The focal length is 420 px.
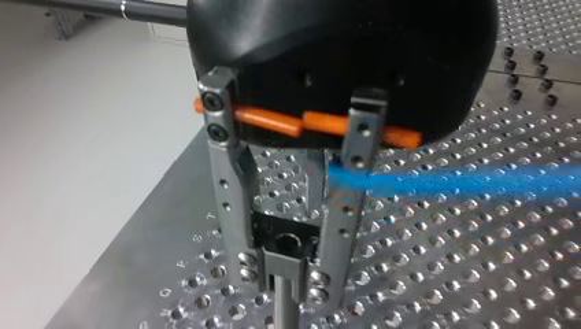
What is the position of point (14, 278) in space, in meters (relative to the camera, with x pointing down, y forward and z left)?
(0.271, 1.072, 0.719)

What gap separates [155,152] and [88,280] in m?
1.27

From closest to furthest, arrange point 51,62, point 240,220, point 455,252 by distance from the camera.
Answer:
point 240,220 → point 455,252 → point 51,62

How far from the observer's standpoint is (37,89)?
168.0 cm

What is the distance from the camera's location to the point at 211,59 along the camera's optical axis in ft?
0.27

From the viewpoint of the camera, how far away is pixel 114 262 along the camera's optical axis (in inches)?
9.73

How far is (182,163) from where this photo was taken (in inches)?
12.30

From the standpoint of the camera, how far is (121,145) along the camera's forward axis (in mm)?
1463

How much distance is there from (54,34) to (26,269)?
4.672 ft

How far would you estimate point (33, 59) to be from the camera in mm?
1862

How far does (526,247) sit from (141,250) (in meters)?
0.24

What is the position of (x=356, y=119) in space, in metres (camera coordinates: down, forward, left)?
(-0.009, 0.067, -0.010)

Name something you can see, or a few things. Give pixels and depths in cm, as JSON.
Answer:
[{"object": "black clip", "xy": [287, 246], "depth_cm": 10.5}, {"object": "thin metal post", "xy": [278, 313], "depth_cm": 12.2}]

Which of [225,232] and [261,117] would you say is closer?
[261,117]

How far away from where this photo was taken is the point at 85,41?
2002 mm

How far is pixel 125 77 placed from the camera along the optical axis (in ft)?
5.81

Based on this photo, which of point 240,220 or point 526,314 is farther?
point 526,314

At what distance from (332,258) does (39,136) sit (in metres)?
1.65
